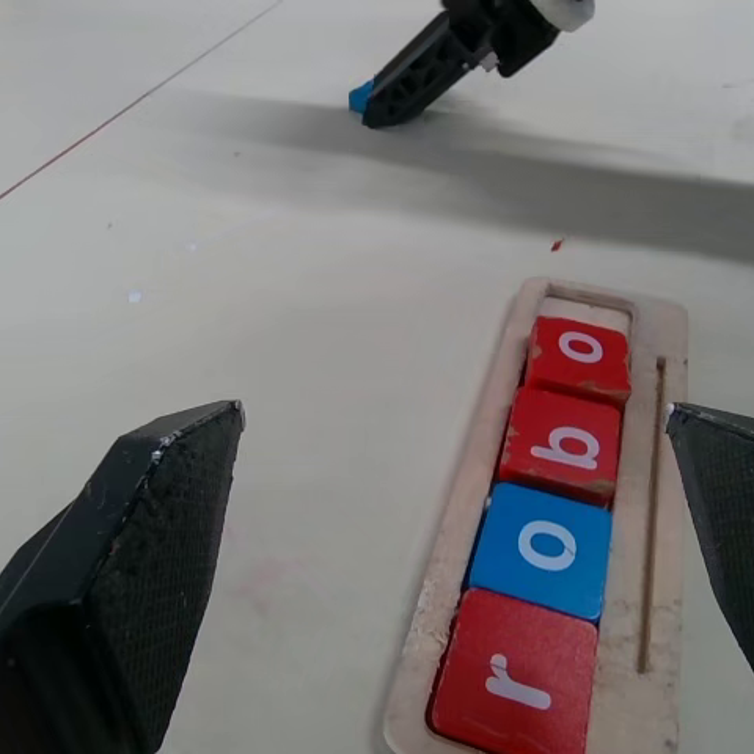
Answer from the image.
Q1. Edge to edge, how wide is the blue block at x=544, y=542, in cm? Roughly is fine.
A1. 3

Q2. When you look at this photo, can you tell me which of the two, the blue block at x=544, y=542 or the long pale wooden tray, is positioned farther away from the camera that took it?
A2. blue block

